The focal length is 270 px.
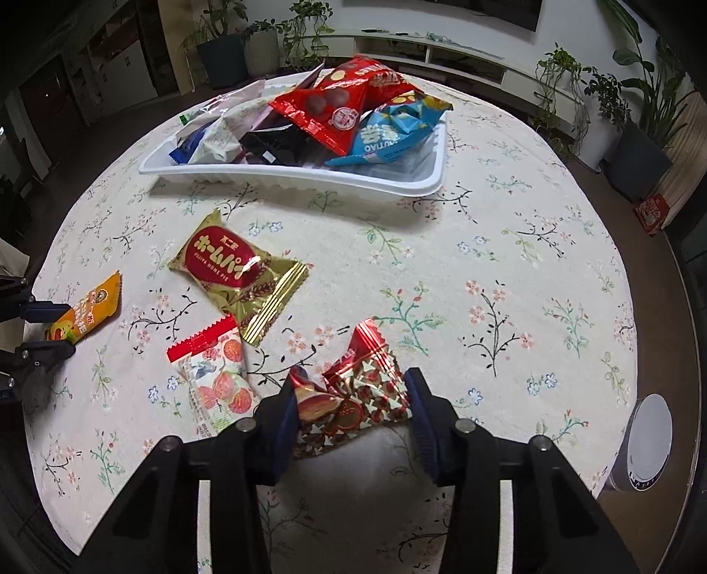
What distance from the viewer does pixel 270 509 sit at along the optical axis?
0.090 metres

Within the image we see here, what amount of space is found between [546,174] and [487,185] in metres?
0.097

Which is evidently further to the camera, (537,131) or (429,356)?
(537,131)

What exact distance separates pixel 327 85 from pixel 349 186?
0.088 m

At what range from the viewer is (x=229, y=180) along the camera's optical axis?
17.4 centimetres

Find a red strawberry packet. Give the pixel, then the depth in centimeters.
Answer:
[217,380], 10.6 centimeters

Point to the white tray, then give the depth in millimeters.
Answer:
[398,186], 131 millimeters

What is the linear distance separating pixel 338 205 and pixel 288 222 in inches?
1.32

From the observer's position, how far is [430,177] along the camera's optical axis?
0.446 ft

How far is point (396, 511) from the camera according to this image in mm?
90

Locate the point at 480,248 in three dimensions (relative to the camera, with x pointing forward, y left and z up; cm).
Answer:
(15.3, -7.8, 3.6)

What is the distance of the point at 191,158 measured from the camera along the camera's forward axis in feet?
0.540

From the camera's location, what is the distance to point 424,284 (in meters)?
0.141

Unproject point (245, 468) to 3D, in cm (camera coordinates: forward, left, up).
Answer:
(5.4, 2.7, -3.9)

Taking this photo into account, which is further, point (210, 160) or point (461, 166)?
point (461, 166)

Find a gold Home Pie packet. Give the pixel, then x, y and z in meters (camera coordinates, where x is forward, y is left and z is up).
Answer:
(239, 274), at (0.123, 0.056, 0.016)

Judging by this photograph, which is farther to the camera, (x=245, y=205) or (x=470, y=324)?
(x=245, y=205)

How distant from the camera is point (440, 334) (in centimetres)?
12.8

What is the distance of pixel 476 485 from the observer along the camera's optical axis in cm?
4.7

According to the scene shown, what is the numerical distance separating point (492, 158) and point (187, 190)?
0.273m
